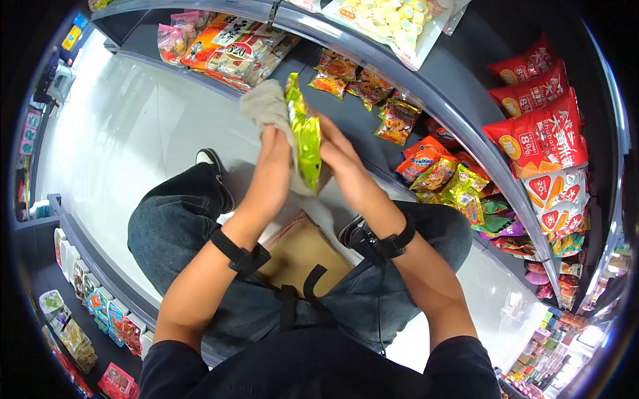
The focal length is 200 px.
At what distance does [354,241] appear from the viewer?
324mm

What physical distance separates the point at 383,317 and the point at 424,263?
0.596ft

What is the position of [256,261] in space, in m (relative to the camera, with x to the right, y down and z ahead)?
(-0.110, 0.099, 0.304)

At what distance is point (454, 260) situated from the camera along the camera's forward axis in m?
0.318

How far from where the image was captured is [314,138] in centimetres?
22.9

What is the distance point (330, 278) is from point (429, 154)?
0.452 meters

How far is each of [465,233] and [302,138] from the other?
1.100 feet

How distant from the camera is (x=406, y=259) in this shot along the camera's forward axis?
0.278 m

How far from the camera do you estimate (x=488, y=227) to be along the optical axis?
23.59 inches

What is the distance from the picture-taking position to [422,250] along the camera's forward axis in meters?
0.271

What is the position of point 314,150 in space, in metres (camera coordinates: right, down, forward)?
(-0.013, -0.060, 0.242)

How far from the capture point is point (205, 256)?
9.01 inches

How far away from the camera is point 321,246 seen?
0.510m

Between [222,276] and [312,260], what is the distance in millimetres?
300

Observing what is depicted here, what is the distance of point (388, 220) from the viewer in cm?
27.6

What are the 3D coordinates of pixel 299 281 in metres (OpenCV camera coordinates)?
(-0.070, 0.220, 0.514)
